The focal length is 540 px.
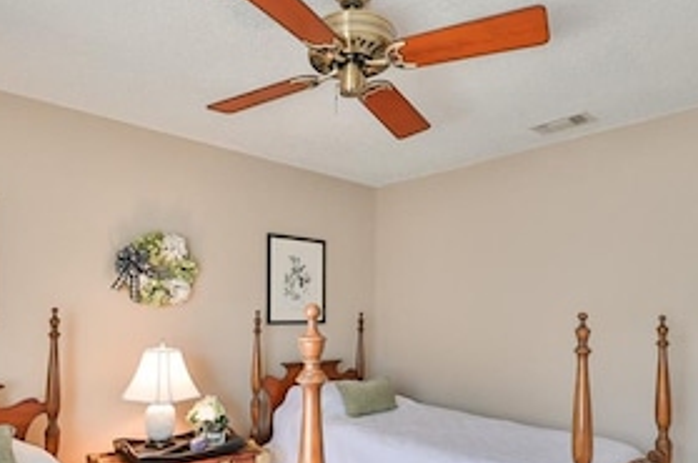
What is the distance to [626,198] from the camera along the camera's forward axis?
3359mm

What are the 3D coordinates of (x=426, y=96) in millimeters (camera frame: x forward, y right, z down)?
(2900, 362, -636)

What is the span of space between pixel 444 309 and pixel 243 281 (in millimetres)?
1533

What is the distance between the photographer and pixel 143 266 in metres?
2.99

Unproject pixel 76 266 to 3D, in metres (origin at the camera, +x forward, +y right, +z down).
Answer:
(2.83, -1.50, 0.22)

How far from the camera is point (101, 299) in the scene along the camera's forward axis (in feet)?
9.51

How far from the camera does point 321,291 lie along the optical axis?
4.10m

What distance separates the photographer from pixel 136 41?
2265 millimetres

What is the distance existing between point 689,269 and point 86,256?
3.28 metres

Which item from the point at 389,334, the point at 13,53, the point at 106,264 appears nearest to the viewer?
the point at 13,53

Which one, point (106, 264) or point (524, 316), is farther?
point (524, 316)

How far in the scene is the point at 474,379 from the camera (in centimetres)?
383

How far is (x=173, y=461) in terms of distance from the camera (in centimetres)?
255

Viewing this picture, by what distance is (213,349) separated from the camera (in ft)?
11.0

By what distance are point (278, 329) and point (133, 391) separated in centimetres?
124

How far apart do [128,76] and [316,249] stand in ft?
6.30

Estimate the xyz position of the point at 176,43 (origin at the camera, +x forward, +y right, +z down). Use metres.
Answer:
(2.29, -0.72, -0.73)

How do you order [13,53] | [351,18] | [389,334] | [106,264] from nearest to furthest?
[351,18] < [13,53] < [106,264] < [389,334]

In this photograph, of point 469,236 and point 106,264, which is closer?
point 106,264

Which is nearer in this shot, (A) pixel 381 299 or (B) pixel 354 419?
(B) pixel 354 419

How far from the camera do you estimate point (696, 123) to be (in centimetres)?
317

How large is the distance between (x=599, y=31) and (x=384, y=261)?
8.49 feet

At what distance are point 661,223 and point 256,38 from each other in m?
2.43
